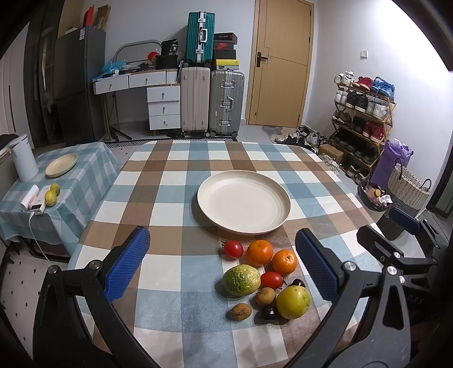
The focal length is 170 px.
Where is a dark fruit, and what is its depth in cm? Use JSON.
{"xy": [269, 312], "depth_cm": 18.8}
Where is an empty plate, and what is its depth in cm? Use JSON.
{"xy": [243, 201], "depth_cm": 42.0}
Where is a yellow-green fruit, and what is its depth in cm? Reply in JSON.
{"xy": [293, 301], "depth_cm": 17.6}
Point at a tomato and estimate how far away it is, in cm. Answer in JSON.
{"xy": [233, 249], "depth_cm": 28.2}
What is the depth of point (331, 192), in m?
0.476
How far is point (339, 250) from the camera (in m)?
0.299
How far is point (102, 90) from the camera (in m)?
1.493
